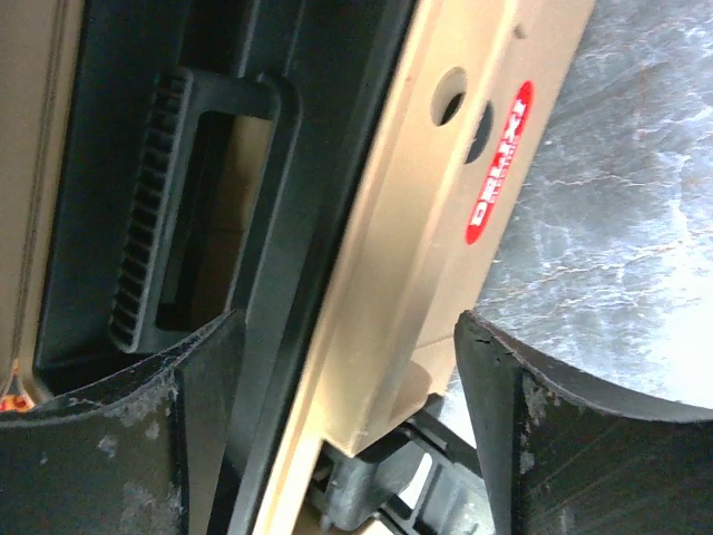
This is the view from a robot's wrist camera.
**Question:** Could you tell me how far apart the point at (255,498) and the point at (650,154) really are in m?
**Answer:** It's about 0.248 m.

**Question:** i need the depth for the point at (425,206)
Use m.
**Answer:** Looks like 0.117 m.

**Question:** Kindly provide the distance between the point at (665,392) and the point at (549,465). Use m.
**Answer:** About 0.194 m, straight-line.

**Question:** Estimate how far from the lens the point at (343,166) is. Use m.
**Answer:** I'd estimate 0.124 m.

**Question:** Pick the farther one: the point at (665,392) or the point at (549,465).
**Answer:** The point at (665,392) sits farther back.

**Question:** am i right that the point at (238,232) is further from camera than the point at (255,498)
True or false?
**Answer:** True

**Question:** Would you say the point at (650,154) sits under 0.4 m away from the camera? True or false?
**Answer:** True

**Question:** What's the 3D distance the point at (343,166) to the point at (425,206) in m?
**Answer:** Looks like 0.026 m.

